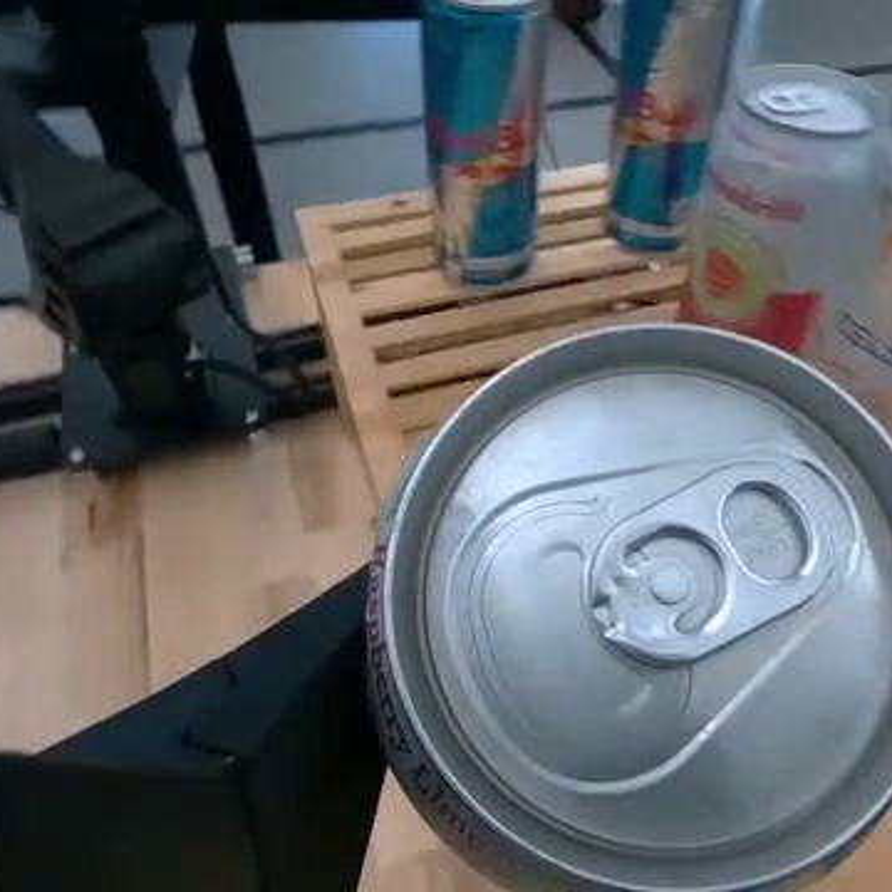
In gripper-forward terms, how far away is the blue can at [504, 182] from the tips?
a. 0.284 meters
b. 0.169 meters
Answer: a.
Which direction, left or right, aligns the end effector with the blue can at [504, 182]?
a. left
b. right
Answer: a.
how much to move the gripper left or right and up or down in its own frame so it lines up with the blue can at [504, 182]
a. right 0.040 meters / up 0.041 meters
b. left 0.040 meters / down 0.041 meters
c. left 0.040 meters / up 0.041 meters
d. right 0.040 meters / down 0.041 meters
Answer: c.
